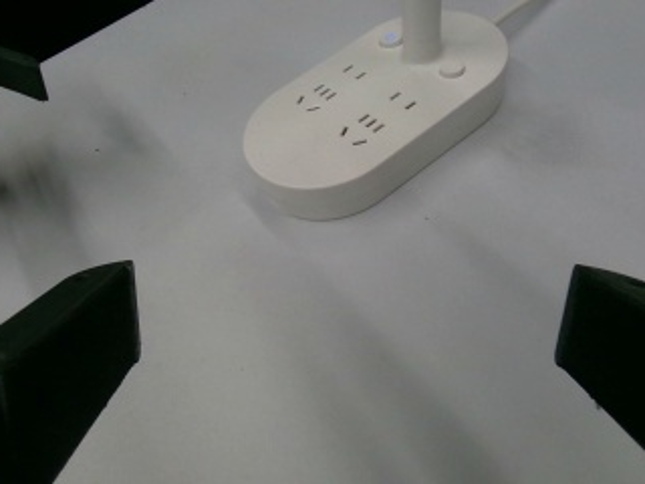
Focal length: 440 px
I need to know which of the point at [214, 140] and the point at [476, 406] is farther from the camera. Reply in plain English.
The point at [214, 140], it's more distant.
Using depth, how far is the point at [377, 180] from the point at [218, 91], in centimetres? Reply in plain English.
18.0 centimetres or so.
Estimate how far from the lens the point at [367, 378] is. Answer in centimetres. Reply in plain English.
The camera is 20.3 centimetres from the point at [367, 378].
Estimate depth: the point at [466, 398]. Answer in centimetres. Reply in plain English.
Somewhere near 19.1 centimetres.
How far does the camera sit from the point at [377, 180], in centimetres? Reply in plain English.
24.1 centimetres or so.
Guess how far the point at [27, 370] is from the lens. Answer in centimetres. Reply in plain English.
I'd say 5.9 centimetres.
